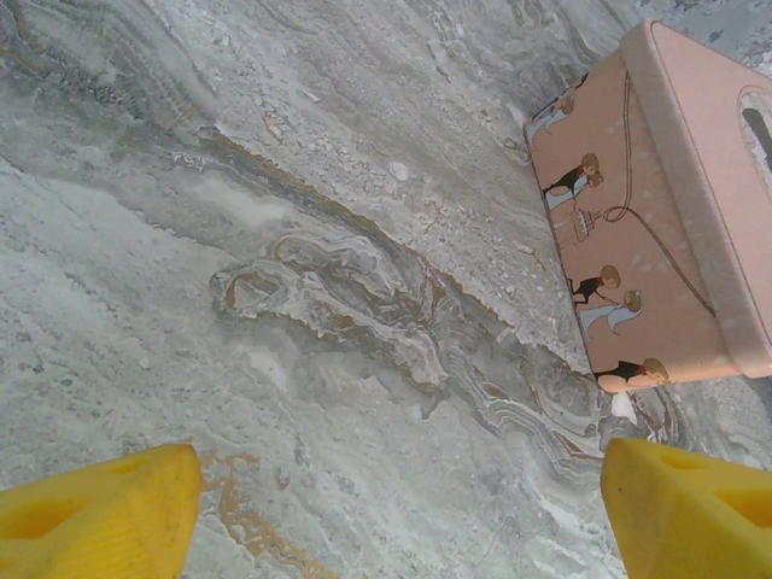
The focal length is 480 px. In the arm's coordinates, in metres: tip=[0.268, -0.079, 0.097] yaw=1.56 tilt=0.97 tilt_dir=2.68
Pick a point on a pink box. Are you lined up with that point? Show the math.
Pink box: at (653, 151)
Going straight down, the gripper lands at: (268, 475)
Offset right in the picture ≈ 0.149 m
Offset up in the picture ≈ 0.145 m
Picture right, in the arm's axes = (cos(yaw), sin(yaw)) = (cos(1.56), sin(1.56)) = (0.011, 1.000)
Picture up, in the arm's axes = (-sin(yaw), cos(yaw)) = (-1.000, 0.011)
Move = offset right · picture right + offset up · picture up = 0.149 · (0.011, 1.000) + 0.145 · (-1.000, 0.011) = (-0.143, 0.151) m
Target = tip + move = (0.268, -0.079) + (-0.143, 0.151) = (0.125, 0.072) m
Distance to move = √((-0.143)² + 0.151²) = 0.208 m
Lined up (within 0.02 m)? 0.208 ≥ 0.02, so no
